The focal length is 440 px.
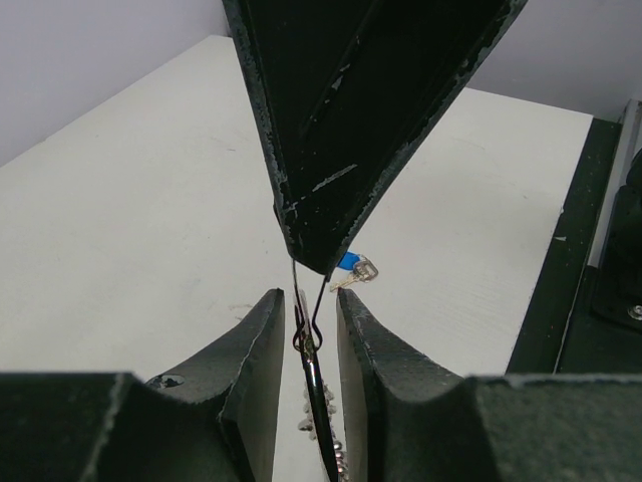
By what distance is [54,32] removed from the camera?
605mm

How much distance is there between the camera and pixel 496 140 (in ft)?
1.904

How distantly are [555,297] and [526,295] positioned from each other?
29 mm

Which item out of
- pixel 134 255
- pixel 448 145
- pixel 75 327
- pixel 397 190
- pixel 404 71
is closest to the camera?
pixel 404 71

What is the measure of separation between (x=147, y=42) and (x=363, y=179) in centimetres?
77.2

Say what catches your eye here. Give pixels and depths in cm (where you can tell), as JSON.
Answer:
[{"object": "beaded chain", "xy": [305, 425]}, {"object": "ring", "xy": [312, 346]}, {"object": "blue key", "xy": [356, 267], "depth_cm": 44.8}]

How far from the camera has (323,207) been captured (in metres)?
0.110

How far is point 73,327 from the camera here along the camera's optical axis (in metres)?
0.423

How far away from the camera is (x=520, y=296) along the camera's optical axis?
0.417 meters

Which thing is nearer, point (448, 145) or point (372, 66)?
point (372, 66)

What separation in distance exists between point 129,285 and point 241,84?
0.411 meters

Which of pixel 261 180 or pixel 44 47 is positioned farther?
pixel 44 47

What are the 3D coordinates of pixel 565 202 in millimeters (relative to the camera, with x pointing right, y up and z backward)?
(282, 45, -502)

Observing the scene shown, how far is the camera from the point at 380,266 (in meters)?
0.452

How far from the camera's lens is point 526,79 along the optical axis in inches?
26.46

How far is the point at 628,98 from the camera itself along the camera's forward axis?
0.622m

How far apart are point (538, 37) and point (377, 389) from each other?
0.708m

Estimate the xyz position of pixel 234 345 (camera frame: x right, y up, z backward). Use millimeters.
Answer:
(-19, -23, -94)
